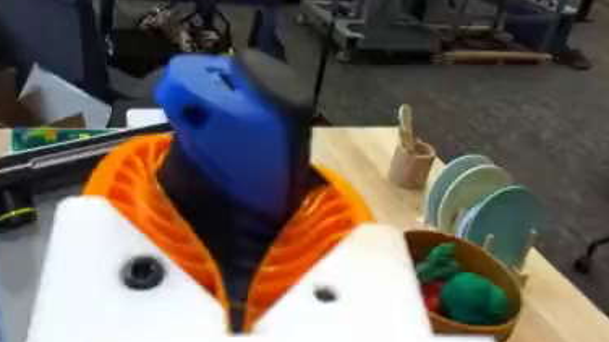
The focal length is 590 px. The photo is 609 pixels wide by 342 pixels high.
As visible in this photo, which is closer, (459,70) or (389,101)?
(389,101)

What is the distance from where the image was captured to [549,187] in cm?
302.4

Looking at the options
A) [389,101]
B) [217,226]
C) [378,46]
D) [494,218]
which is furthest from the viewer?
[378,46]

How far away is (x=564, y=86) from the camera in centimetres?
438.3

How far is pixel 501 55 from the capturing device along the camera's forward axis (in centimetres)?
453.8

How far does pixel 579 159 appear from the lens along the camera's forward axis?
11.009 ft

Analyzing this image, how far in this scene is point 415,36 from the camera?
430.7 cm

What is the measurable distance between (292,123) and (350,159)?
81.6 cm

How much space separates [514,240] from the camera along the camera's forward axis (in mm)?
770

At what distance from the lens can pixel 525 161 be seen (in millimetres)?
3225

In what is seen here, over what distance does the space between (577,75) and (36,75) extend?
4.437 m

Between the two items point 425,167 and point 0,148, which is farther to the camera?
point 425,167

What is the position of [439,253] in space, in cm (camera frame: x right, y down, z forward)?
(13.5, 8.3, 63.7)

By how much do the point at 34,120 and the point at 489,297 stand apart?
85.6cm

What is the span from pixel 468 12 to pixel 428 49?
108.3 cm

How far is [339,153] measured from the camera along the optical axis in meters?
0.986

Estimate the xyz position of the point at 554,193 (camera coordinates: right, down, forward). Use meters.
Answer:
(1.157, 0.097, 2.967)

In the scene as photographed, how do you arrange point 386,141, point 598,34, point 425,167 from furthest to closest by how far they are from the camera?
point 598,34 → point 386,141 → point 425,167

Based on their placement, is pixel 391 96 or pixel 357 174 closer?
pixel 357 174

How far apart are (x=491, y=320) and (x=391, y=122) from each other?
9.071 ft

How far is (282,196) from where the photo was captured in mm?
169

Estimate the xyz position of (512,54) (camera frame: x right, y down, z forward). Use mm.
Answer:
(1540, -882, 4599)

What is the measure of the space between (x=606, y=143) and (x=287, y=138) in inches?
152.53
